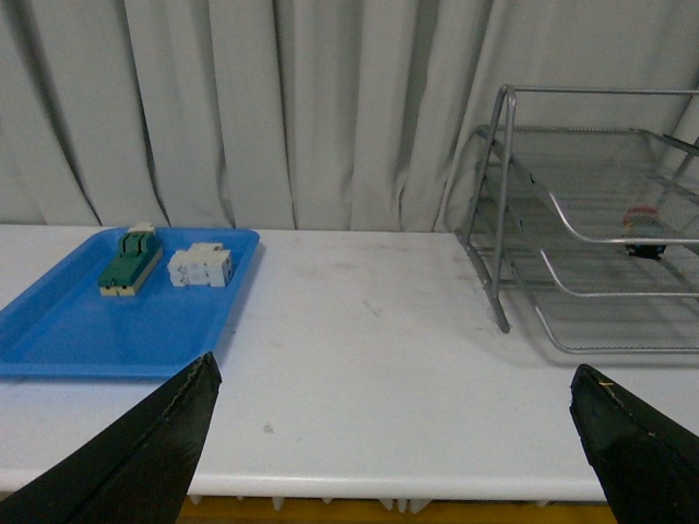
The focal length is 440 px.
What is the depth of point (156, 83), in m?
0.61
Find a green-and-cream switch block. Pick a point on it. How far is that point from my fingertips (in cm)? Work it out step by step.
Where the fingertips would meet: at (387, 360), depth ≈ 10.2 cm
Green-and-cream switch block: at (131, 263), depth ≈ 59.8 cm
Ahead = object depth − fingertip depth = 59.8 − 10.2 = 49.6 cm
Right of the fingertips ≈ -30.8 cm
Down from the fingertips ≈ -2.8 cm
Distance = √(ahead² + right² + down²) = √(49.6² + (-30.8)² + (-2.8)²) = 58.5 cm
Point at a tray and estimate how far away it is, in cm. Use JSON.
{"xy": [67, 329], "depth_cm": 52.5}
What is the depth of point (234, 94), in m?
0.62
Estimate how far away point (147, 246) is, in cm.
63.3
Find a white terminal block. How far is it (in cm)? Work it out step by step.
Position in the image: (200, 265)
Edges: (168, 265), (232, 265)
Size in pixels = 232 − 168 = 64 px
True size ≈ 8.4 cm
Distance from the camera = focal length × true size / size in pixels = 440 × 8.4 / 64 = 57.8 cm
